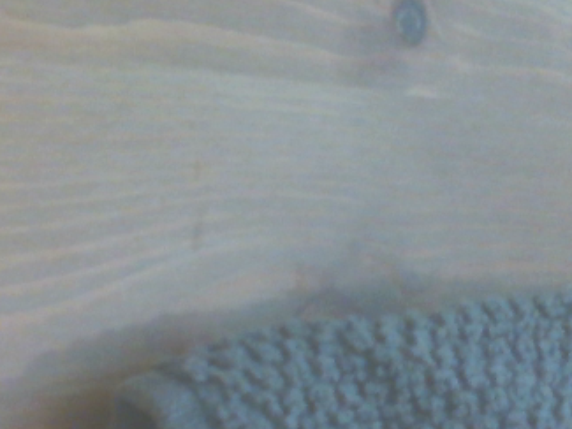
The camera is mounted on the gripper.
greater camera distance (pixel (139, 392), pixel (344, 305))	pixel (344, 305)
pixel (513, 139) distance from viewpoint	233 mm
pixel (562, 134) z-depth	249 mm
pixel (513, 139) to pixel (562, 134) dist	21 mm
closer to viewer pixel (104, 213) vs pixel (467, 243)	pixel (104, 213)
lens-to-pixel (535, 320) distance	175 mm
